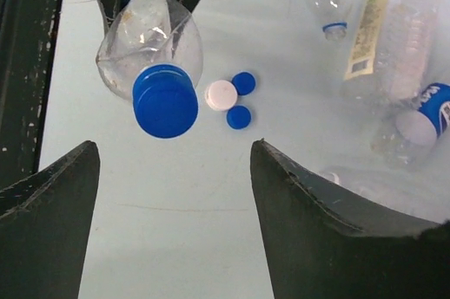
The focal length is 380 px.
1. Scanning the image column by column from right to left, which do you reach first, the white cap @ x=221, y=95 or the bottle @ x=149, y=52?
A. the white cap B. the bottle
A
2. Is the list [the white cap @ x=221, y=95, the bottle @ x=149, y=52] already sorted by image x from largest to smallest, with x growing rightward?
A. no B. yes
B
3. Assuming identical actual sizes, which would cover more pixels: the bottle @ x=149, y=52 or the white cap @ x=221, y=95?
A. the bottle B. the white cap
A
